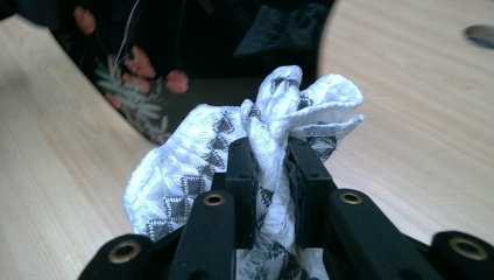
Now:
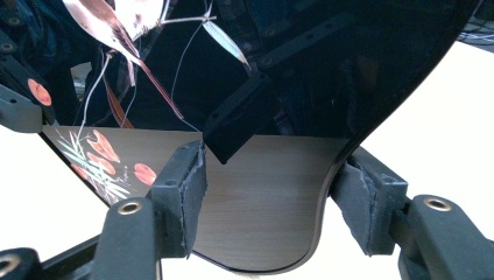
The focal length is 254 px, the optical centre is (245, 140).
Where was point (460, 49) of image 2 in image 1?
out of view
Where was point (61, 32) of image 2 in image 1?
out of view
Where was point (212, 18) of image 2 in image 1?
out of view
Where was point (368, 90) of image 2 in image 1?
moved
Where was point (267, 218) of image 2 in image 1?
hidden
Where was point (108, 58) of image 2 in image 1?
out of view
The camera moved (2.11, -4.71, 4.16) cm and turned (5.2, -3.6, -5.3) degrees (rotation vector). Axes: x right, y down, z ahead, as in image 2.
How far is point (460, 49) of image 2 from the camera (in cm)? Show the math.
In image 1: out of view, so can't triangulate
Depth by eye ~ 32.5 cm
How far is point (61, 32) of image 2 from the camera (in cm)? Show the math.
In image 1: out of view, so can't triangulate
Depth by eye ~ 9.2 cm
